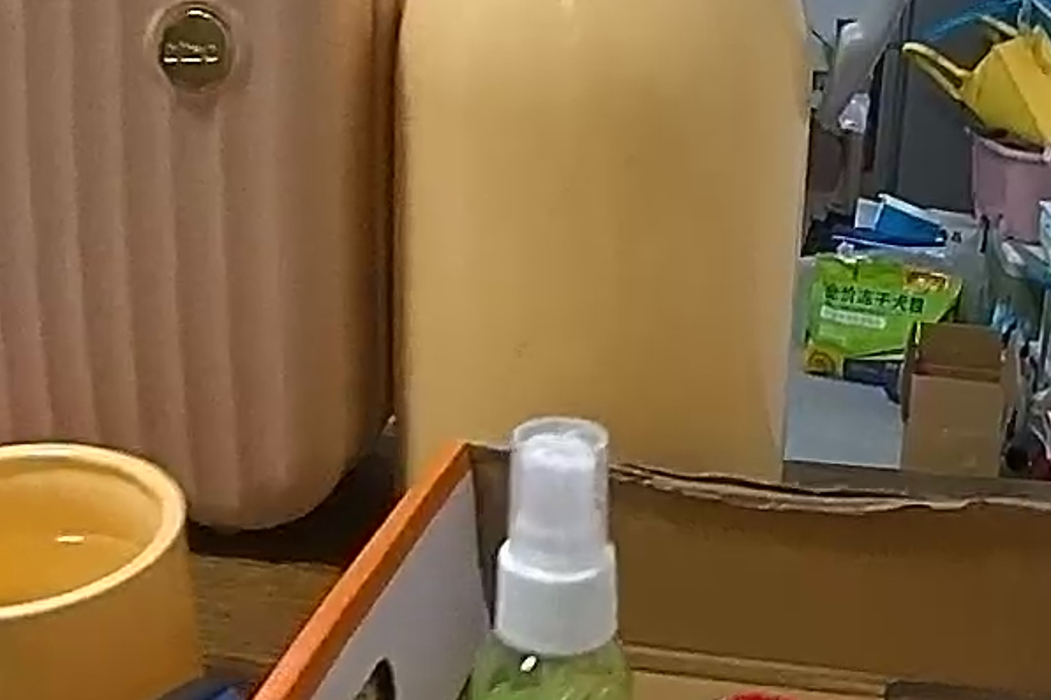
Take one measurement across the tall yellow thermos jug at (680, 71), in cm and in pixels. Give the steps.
True span: about 14.6 cm
Edges: (403, 30), (850, 96)
Span in pixels = sqrt((850 - 403)^2 + (96 - 30)^2) = 452 px
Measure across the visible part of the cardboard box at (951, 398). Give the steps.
True span: about 17.8 cm
Edges: (906, 395), (1016, 404)
Span in pixels = sqrt((1016 - 906)^2 + (404 - 395)^2) = 110 px
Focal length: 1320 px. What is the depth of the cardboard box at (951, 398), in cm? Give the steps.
Depth = focal length * true span / span in pixels = 1320 * 17.8 / 110 = 213.6 cm
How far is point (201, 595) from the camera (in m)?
0.417
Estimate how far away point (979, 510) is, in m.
0.364
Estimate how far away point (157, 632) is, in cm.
29.3
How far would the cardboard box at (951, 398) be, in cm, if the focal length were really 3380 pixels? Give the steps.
Depth = focal length * true span / span in pixels = 3380 * 17.8 / 110 = 546.9 cm
